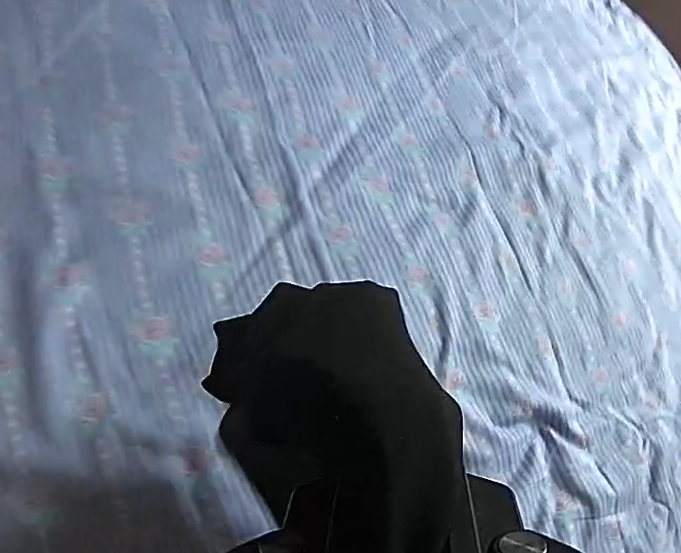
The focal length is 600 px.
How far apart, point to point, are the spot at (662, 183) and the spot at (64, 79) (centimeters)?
67.9 cm or so.
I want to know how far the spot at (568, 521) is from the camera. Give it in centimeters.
It's about 41.3 cm away.
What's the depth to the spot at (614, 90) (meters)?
0.744 m or so.
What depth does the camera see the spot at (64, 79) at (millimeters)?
Somewhere near 430 mm.
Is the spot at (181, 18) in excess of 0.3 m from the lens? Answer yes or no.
yes
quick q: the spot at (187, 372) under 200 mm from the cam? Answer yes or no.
no
